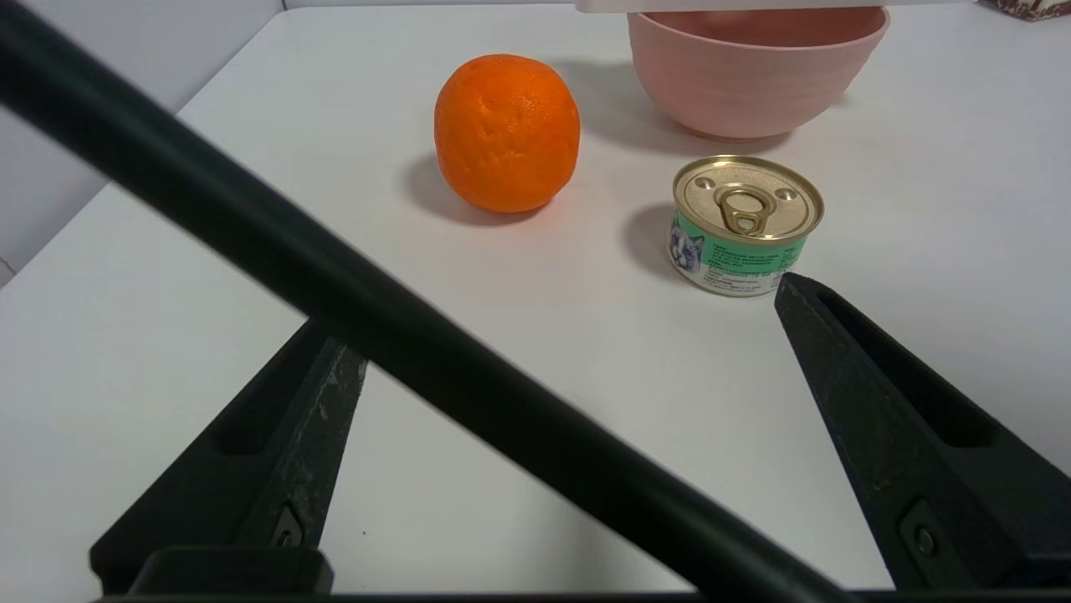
The tin can is roughly 6 cm across.
Of the pink bowl and the tin can, the lower depth value goes to the tin can.
The direct distance between the tin can at (x=749, y=212) and the pink bowl at (x=741, y=69) works out to 9 cm.
